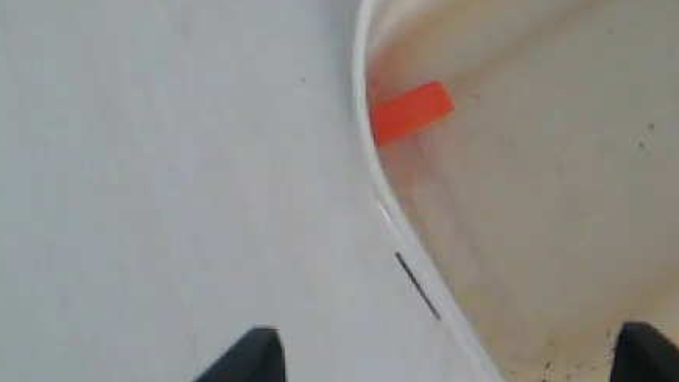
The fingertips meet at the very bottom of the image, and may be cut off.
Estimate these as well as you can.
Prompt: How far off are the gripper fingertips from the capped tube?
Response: I'd put it at 0.173 meters.

